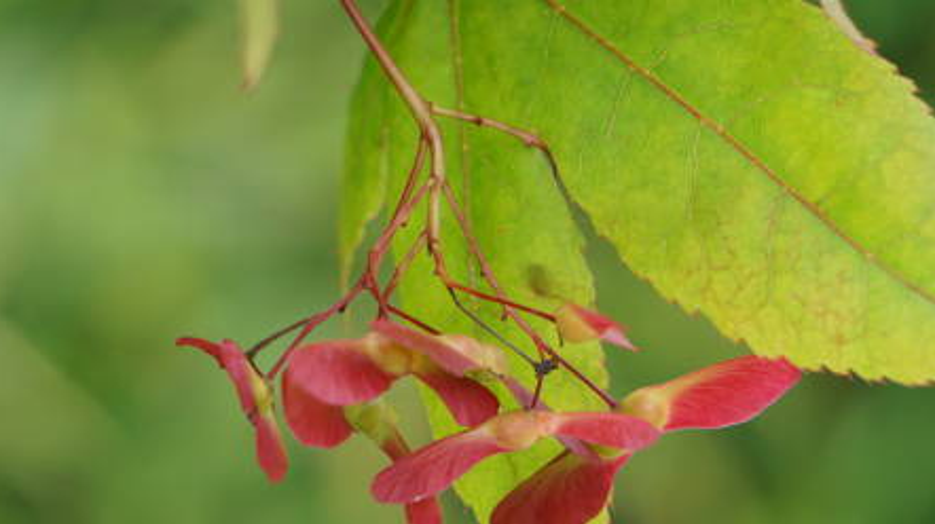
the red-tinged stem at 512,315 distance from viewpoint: 19 cm.
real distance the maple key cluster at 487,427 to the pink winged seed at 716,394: 2 cm.
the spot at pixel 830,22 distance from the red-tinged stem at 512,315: 4 cm.
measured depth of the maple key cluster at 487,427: 17 cm.
